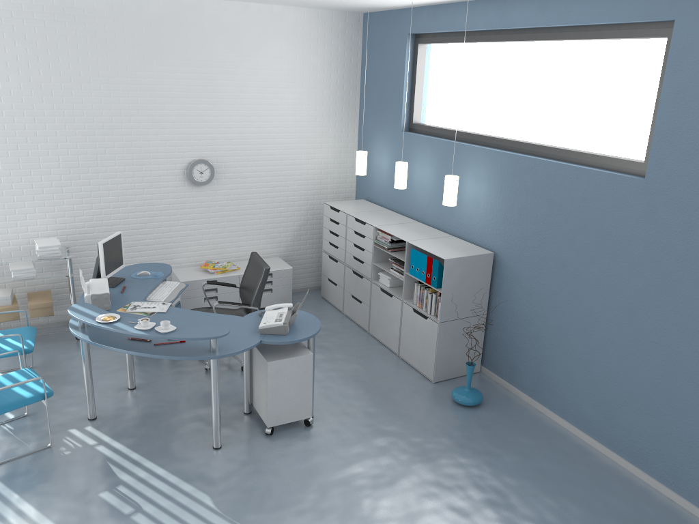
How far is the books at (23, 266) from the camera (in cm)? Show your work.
Edge pixels: (9, 266), (33, 265)
Real size ≈ 22.9 cm
Apparent size = √((33 − 9)² + (266 − 265)²) = 24 px
Focal length ≈ 610 px
Distance from the camera = focal length × real size / apparent size = 610 × 22.9 / 24 = 582.0 cm
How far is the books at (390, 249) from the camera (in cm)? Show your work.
Edge pixels: (374, 245), (405, 246)
Real size ≈ 30.3 cm
Apparent size = √((405 − 374)² + (246 − 245)²) = 31 px
Distance from the camera = focal length × real size / apparent size = 610 × 30.3 / 31 = 596.2 cm
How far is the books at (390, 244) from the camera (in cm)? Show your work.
Edge pixels: (374, 241), (405, 246)
Real size ≈ 30.1 cm
Apparent size = √((405 − 374)² + (246 − 241)²) = 31 px
Distance from the camera = focal length × real size / apparent size = 610 × 30.1 / 31 = 592.3 cm
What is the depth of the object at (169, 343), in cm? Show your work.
Edge pixels: (153, 344), (185, 340)
Real size ≈ 21.9 cm
Apparent size = √((185 − 153)² + (344 − 340)²) = 32 px
Distance from the camera = focal length × real size / apparent size = 610 × 21.9 / 32 = 417.5 cm
